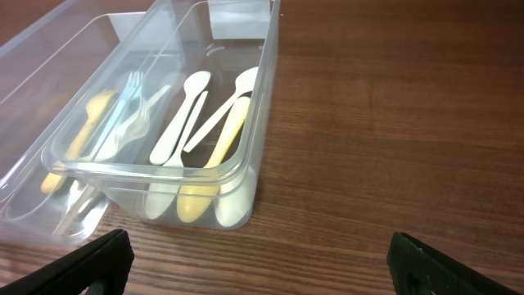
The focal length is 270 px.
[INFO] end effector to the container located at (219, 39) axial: 0.373 m
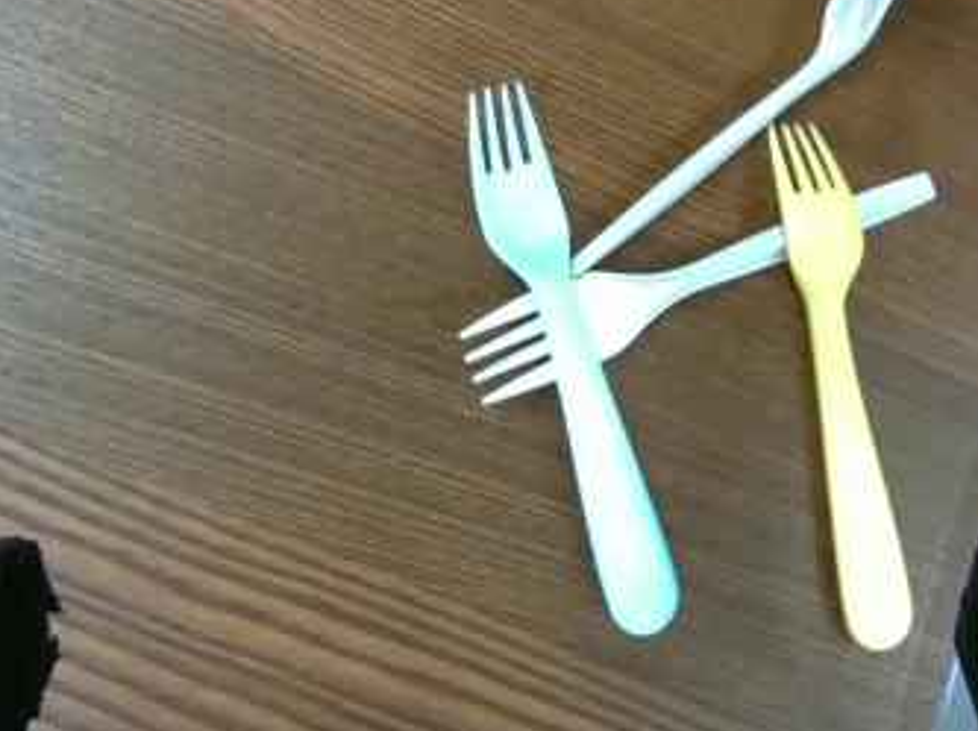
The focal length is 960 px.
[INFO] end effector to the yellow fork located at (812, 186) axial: 0.201 m
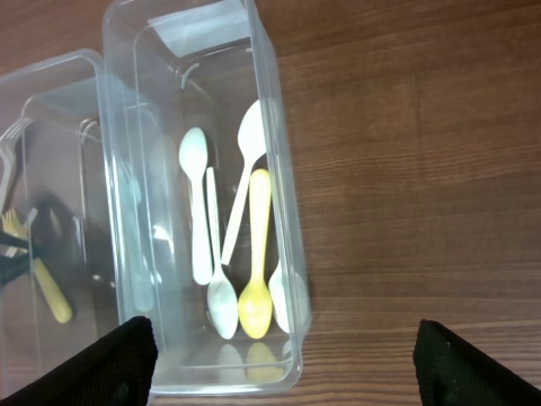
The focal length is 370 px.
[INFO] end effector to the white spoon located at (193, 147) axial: 0.293 m
